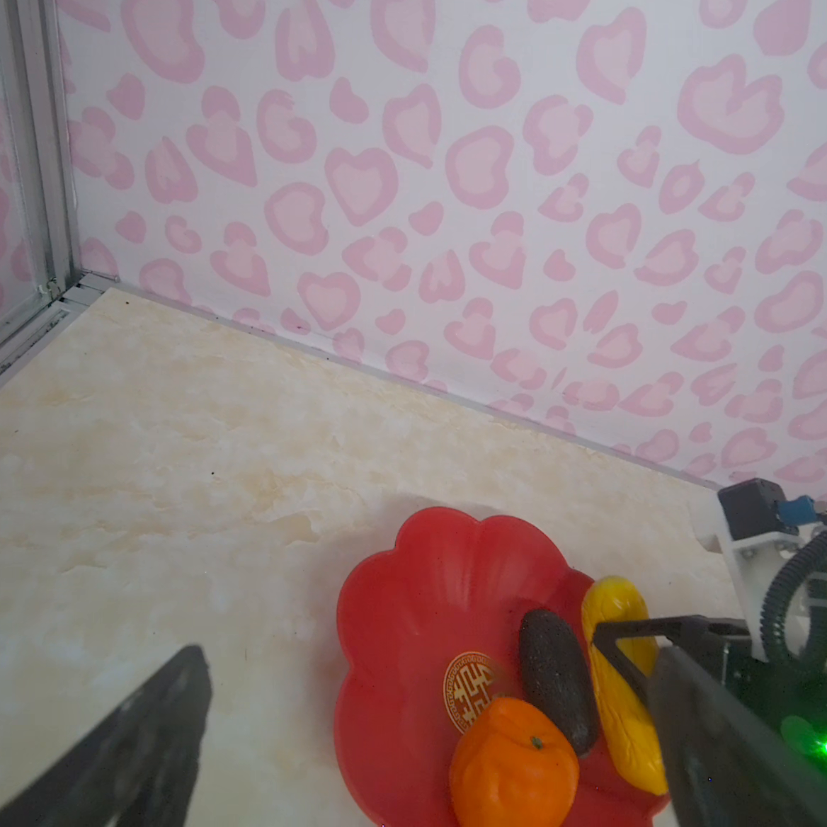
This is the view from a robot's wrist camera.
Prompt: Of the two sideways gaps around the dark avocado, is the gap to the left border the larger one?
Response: Yes

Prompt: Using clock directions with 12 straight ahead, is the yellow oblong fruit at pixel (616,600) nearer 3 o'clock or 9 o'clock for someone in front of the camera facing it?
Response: 9 o'clock

